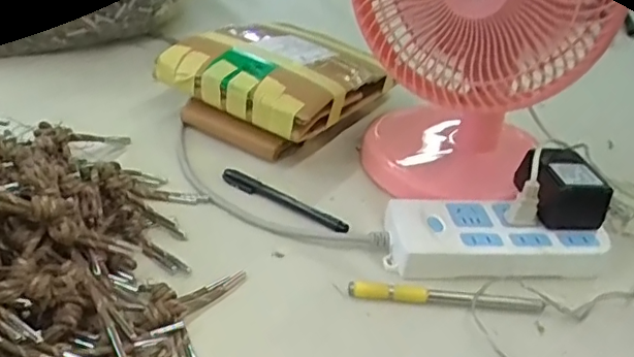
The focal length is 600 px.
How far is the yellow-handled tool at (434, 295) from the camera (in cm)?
46.2
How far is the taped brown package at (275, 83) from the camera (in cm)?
67.4
